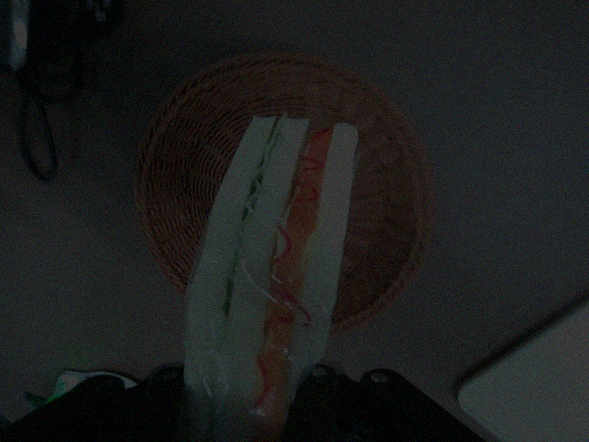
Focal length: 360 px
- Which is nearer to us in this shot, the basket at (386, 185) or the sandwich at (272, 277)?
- The sandwich.
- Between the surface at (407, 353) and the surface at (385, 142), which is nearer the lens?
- The surface at (385, 142).
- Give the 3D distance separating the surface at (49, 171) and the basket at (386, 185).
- 39.1cm.
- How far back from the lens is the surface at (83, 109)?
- 38.8cm.
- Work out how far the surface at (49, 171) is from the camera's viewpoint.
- 42.2cm.
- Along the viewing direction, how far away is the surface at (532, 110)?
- 32.8cm.
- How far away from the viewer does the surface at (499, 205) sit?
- 36.5cm.
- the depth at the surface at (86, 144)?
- 40.3cm.
